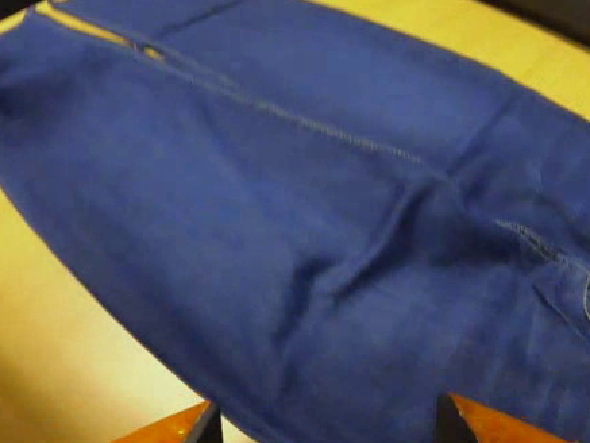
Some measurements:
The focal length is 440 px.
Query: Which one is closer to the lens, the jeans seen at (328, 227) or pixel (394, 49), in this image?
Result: the jeans seen at (328, 227)
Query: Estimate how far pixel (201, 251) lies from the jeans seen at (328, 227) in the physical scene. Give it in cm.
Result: 7.9 centimeters
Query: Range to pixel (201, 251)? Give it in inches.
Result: 10.1 inches
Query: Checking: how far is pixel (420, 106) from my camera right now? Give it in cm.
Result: 34.1 centimeters
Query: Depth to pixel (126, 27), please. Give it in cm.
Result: 42.4 centimeters
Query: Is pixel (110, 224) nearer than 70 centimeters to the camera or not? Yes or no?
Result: yes
